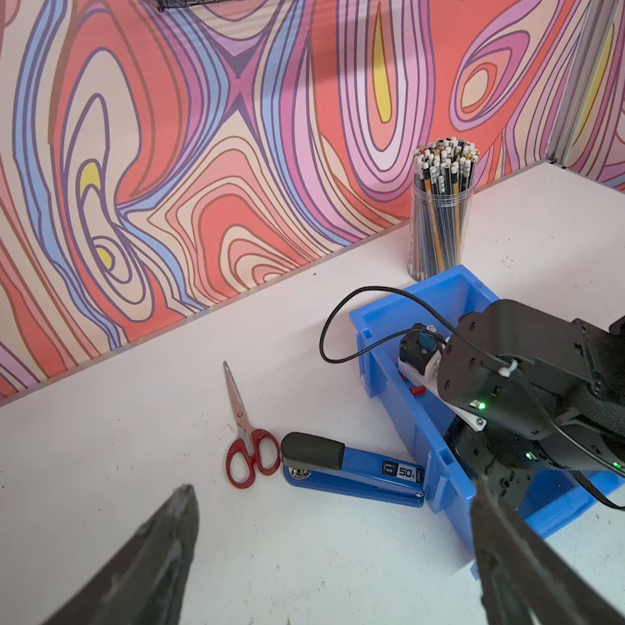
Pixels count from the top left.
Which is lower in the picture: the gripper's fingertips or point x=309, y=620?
point x=309, y=620
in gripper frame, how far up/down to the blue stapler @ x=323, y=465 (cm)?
down: 19.4
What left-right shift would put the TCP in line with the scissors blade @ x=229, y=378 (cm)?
left: 14.1
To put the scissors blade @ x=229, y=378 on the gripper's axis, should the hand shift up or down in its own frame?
down
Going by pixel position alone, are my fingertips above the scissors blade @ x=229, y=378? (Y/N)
N
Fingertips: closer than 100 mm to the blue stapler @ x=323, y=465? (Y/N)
N
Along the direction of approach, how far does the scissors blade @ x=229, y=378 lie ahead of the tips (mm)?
333
